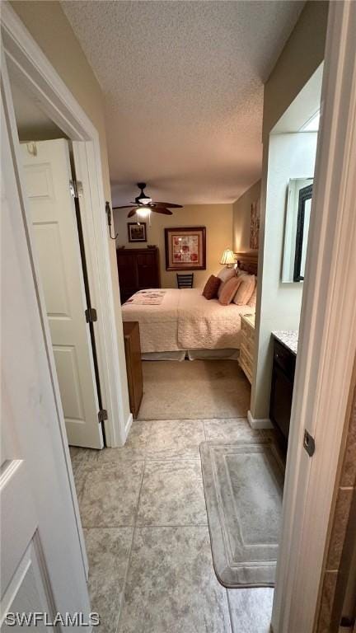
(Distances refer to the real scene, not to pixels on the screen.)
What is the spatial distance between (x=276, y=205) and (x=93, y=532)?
2245mm

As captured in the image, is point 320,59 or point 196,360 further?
point 196,360

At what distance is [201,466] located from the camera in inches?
70.1

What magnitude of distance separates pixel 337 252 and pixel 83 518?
5.95 feet

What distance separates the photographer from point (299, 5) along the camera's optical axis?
1.09 meters

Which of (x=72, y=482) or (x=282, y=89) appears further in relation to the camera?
(x=282, y=89)

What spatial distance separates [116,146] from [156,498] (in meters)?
2.93

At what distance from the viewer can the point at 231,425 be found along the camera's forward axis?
2.17 m

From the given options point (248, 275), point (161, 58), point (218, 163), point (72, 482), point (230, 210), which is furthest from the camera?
point (230, 210)

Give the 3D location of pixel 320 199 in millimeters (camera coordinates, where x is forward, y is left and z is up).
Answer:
(582, -327, 268)

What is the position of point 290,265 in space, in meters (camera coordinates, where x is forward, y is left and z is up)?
(1.78, -0.79, 0.36)

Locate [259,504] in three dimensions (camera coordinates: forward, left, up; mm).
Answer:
(1501, -481, -1117)

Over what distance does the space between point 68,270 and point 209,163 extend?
2.34 meters

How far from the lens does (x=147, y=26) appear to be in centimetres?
116

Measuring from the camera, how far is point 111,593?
1122 millimetres

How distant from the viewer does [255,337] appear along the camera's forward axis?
2090mm

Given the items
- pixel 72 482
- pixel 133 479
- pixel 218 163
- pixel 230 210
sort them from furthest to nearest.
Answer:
pixel 230 210 > pixel 218 163 > pixel 133 479 > pixel 72 482

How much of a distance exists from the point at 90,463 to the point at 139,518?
0.58 meters

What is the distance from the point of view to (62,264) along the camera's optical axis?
1586 millimetres

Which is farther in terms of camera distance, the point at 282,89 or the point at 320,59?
the point at 282,89

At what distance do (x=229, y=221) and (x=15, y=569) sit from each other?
617cm

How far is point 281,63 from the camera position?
1.36 meters

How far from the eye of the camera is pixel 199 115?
1928 mm
